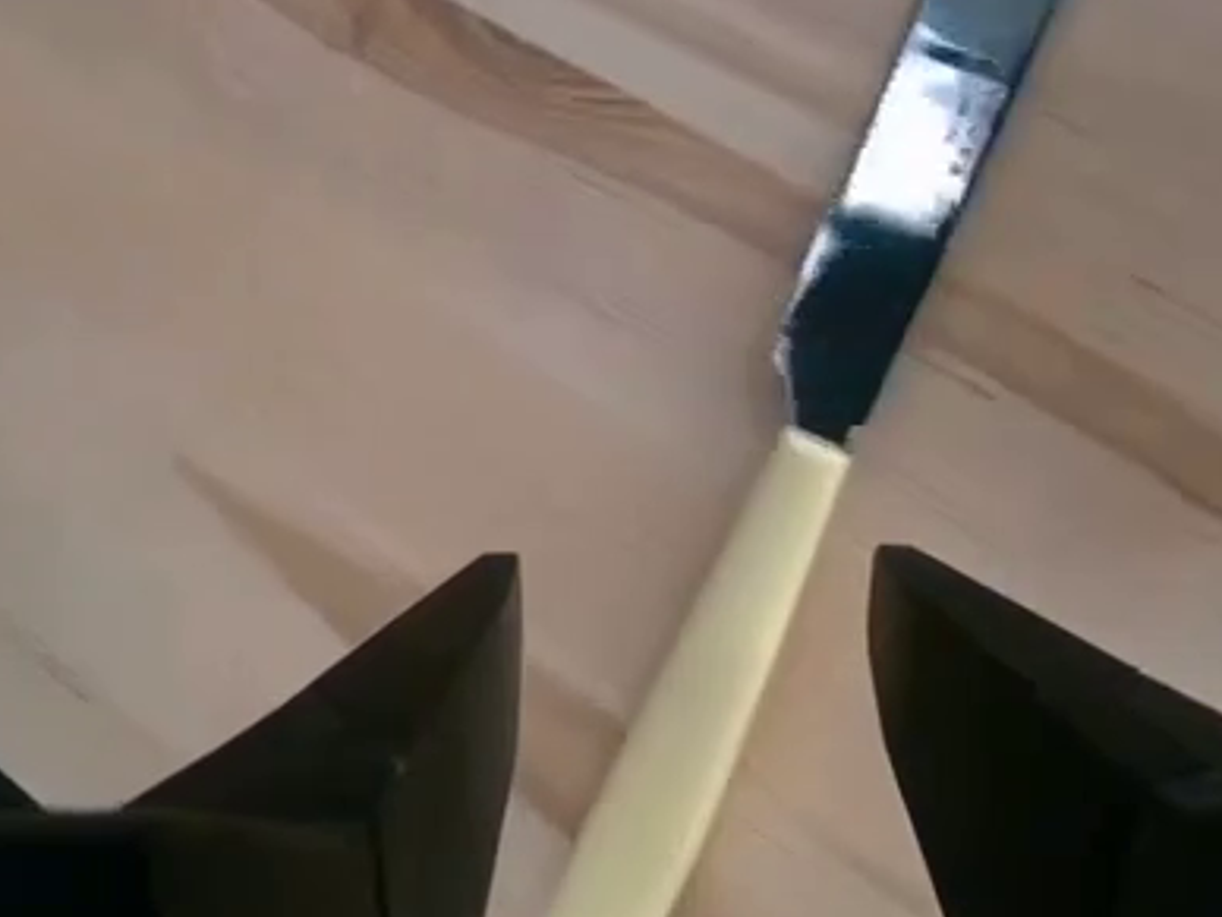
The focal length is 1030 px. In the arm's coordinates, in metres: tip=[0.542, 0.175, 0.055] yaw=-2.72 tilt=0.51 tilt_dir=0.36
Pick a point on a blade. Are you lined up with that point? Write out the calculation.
Blade: at (833, 376)
Where the gripper would land: (820, 462)
Error right in the picture ≈ 0.000 m
Error up in the picture ≈ 0.013 m
Picture right, in the arm's axes = (cos(yaw), sin(yaw)) = (cos(-2.72), sin(-2.72)) = (-0.912, -0.409)
Picture up, in the arm's axes = (-sin(yaw), cos(yaw)) = (0.409, -0.912)
Move = error right * picture right + error up * picture up = 0.000 * (-0.912, -0.409) + 0.013 * (0.409, -0.912) = (0.005, -0.012) m
New position = tip + move = (0.542, 0.175) + (0.005, -0.012) = (0.547, 0.163) m
Length of the move = sqrt(0.005^2 + (-0.012)^2) = 0.013 m
Lined up (within 0.02 m)? 0.013 < 0.02, so yes
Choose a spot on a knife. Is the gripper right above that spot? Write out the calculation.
Knife: at (719, 669)
Where the gripper would land: (820, 462)
Error right in the picture ≈ -0.013 m
Error up in the picture ≈ -0.037 m
Picture right, in the arm's axes = (cos(yaw), sin(yaw)) = (cos(-2.72), sin(-2.72)) = (-0.912, -0.409)
Picture up, in the arm's axes = (-sin(yaw), cos(yaw)) = (0.409, -0.912)
Move = error right * picture right + error up * picture up = -0.013 * (-0.912, -0.409) + (-0.037) * (0.409, -0.912) = (-0.003, 0.039) m
New position = tip + move = (0.542, 0.175) + (-0.003, 0.039) = (0.539, 0.214) m
Length of the move = sqrt((-0.003)^2 + 0.039^2) = 0.039 m
Lined up (within 0.02 m)? 0.039 >= 0.02, so no
